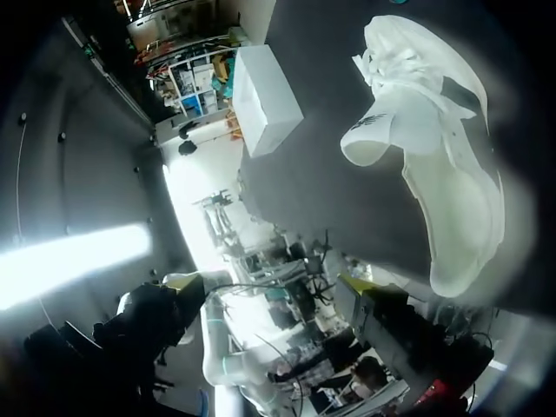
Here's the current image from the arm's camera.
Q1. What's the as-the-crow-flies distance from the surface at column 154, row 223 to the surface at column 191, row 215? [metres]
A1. The surface at column 154, row 223 and the surface at column 191, row 215 sit about 1.044 m from each other.

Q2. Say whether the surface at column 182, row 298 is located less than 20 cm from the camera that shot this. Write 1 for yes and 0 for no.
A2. 1

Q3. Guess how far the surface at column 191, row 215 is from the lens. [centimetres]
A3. From the viewpoint of this photo, the surface at column 191, row 215 is 421.5 cm away.

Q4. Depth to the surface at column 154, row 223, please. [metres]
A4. The surface at column 154, row 223 is at a depth of 3.933 m.

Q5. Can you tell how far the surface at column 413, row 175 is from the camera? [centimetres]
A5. Seen from the camera, the surface at column 413, row 175 lies at a depth of 19.0 cm.

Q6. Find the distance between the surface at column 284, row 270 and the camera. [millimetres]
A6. Relative to the camera, the surface at column 284, row 270 sits at a depth of 2202 mm.

